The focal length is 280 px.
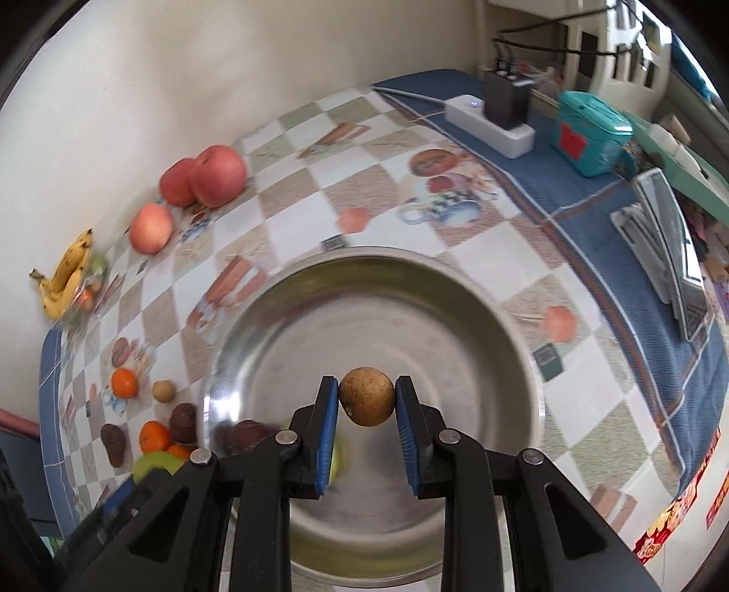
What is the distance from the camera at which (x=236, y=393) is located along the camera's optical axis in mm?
206

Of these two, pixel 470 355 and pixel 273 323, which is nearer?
pixel 470 355

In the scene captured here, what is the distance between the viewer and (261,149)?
14.00 inches

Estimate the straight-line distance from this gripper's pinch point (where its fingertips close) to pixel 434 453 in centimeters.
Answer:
5.8

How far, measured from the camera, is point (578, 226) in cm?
19.9

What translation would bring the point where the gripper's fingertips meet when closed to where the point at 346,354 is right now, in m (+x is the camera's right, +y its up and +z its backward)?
(-0.014, 0.004, -0.082)

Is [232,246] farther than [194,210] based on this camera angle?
No

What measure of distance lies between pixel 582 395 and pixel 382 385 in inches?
6.51

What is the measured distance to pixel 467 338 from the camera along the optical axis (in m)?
0.19

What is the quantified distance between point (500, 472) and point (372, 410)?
6.2 cm

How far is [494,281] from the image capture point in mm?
207

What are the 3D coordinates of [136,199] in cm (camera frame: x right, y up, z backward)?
(-43.3, 21.6, -36.8)

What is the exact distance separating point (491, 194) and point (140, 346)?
43.2 centimetres

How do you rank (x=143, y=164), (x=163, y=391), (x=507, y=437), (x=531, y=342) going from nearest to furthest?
1. (x=507, y=437)
2. (x=531, y=342)
3. (x=163, y=391)
4. (x=143, y=164)

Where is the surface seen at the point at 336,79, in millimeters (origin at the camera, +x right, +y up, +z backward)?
(-47, 409, -363)

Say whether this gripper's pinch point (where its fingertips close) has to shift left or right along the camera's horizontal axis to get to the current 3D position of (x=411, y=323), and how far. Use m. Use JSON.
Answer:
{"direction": "right", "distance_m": 0.035}

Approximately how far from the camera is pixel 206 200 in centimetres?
29.7

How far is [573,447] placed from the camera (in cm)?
14.4

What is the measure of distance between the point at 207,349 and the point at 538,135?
1.556 ft

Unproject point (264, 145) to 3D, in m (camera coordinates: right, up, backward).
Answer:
(-0.151, 0.257, -0.356)

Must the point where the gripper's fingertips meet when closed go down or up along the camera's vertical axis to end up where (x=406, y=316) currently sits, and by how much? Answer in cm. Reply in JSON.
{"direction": "up", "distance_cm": 3.3}

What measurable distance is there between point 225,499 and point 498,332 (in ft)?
0.56

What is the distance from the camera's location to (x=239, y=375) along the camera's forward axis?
0.688ft

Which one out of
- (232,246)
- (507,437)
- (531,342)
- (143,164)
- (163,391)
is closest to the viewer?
(507,437)

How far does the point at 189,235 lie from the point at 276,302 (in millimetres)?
215

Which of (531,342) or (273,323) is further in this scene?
(273,323)

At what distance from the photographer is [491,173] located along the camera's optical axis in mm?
237
